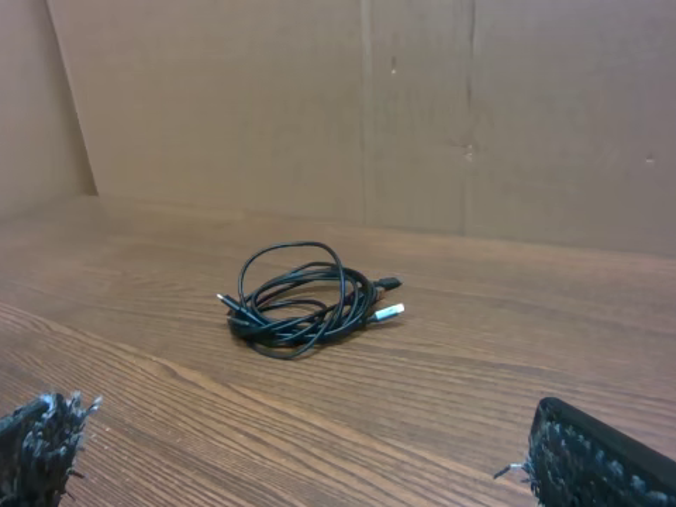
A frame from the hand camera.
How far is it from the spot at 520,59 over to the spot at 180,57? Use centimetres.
53.8 cm

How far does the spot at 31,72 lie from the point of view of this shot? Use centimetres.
91.5 cm

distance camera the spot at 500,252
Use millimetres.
592 mm

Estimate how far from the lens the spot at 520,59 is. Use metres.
0.534 m

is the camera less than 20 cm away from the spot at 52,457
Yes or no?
yes

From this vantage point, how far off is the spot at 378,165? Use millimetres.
668 mm

